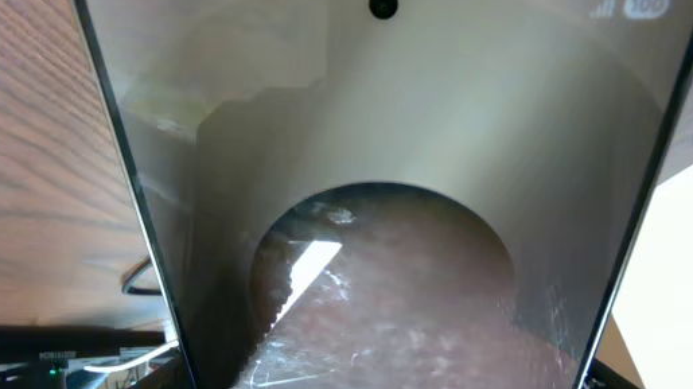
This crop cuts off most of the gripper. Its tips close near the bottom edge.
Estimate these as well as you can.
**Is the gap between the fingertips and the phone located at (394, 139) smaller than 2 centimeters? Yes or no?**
No

